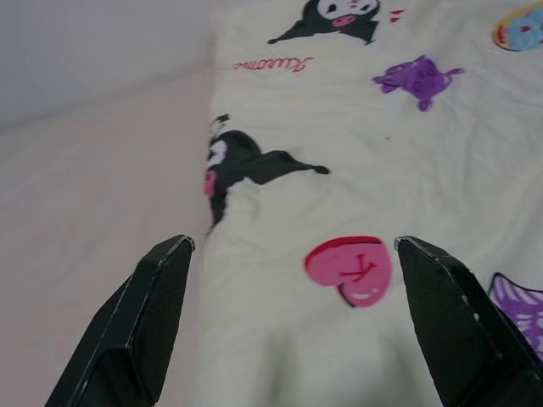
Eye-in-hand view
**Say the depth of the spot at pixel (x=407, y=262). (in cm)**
Approx. 10.8 cm

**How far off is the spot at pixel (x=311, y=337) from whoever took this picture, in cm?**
Approx. 25.0 cm

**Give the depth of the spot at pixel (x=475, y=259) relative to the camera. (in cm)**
Approx. 26.4 cm

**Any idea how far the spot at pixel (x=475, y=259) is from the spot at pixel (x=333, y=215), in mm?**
Approx. 120 mm

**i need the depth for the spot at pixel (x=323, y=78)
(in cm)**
Approx. 51.1 cm

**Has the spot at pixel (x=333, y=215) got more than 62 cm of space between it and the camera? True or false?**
False

